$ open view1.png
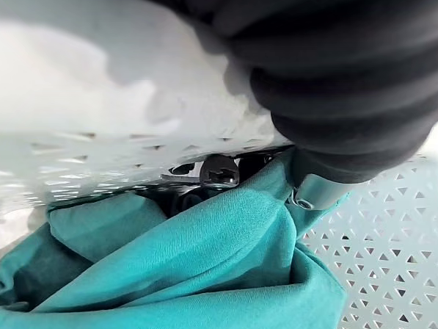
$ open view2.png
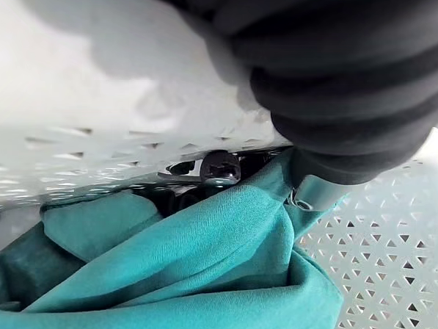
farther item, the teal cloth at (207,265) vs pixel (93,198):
pixel (93,198)
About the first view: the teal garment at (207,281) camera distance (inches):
3.8
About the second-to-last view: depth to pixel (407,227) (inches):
5.9
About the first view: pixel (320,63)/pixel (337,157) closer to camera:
pixel (320,63)
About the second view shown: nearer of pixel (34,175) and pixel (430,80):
pixel (430,80)
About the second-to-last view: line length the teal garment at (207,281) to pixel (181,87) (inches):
3.2
